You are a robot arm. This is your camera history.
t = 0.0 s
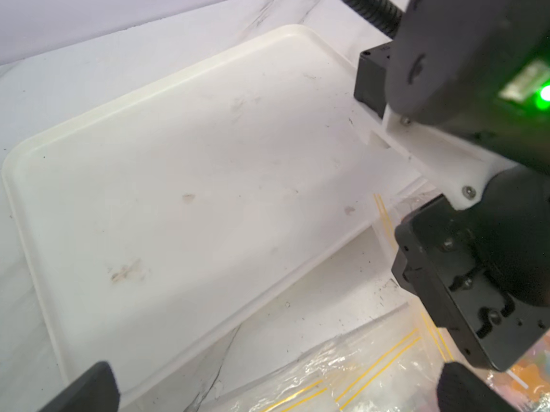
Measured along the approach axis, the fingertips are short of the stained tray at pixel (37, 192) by eight inches.
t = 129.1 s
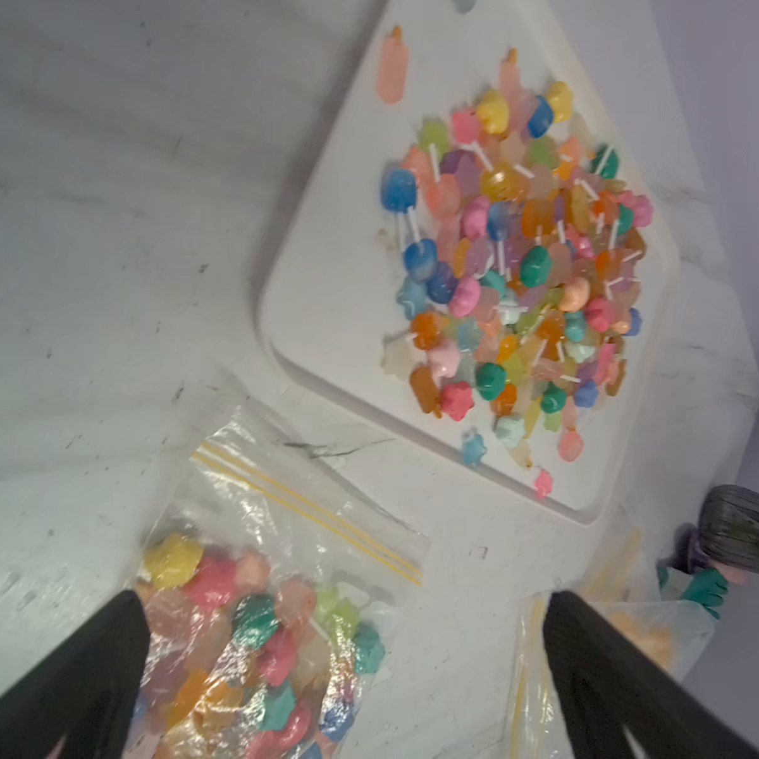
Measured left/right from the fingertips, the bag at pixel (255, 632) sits two inches left.
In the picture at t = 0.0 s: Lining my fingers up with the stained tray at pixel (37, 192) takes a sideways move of nine inches left.
